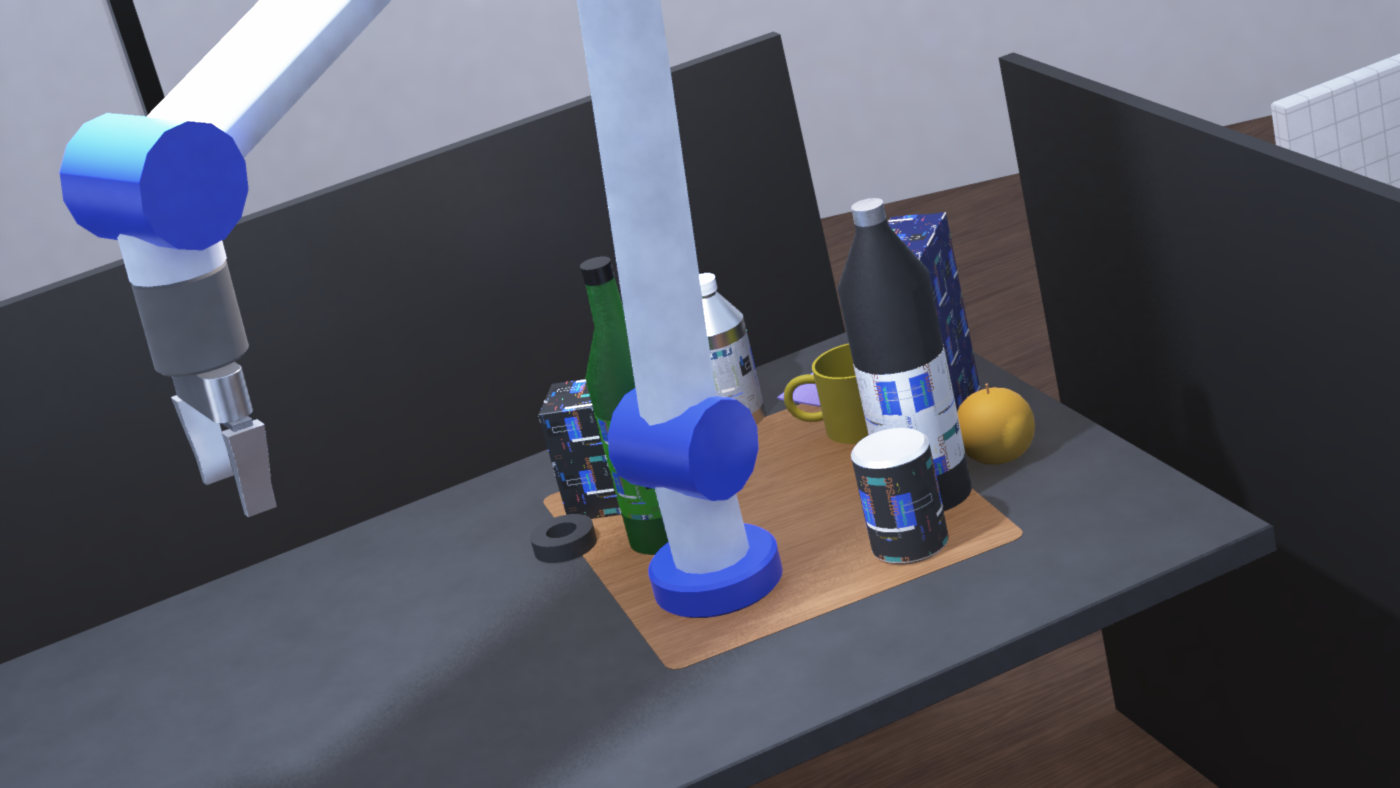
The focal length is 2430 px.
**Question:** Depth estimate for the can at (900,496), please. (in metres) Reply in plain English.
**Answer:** It's 2.24 metres away.

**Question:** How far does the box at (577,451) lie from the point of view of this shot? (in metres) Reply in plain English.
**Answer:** Roughly 2.47 metres from the viewpoint.

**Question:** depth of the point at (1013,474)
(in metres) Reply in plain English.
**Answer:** Its depth is about 2.39 metres.

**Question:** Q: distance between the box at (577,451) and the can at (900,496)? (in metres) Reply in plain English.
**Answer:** The distance is about 0.39 metres.

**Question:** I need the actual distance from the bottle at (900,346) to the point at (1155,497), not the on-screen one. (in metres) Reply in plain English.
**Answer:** Straight line: 0.28 metres.

